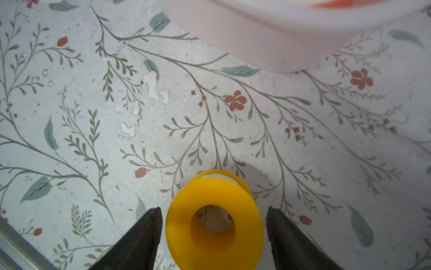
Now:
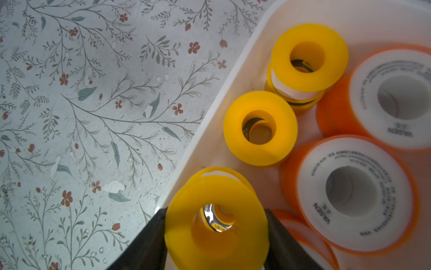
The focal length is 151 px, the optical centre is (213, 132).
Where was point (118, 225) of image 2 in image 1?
[64, 36]
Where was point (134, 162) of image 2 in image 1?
out of view
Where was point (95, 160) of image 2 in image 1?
out of view
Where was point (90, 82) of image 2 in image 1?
out of view
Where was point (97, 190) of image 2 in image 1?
[33, 0]
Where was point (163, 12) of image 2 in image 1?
out of view
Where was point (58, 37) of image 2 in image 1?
out of view
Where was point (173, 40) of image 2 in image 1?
out of view
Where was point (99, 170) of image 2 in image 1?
out of view
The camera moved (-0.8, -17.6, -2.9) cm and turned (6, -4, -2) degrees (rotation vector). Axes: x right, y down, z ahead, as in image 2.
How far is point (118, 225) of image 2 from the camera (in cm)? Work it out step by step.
In image 1: (64, 36)
Lens distortion: small, but non-square pixels can throw off triangulation
Depth by eye ≈ 18.3 cm
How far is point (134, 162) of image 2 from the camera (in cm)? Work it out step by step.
In image 1: out of view, so can't triangulate
Depth by eye ≈ 19.4 cm
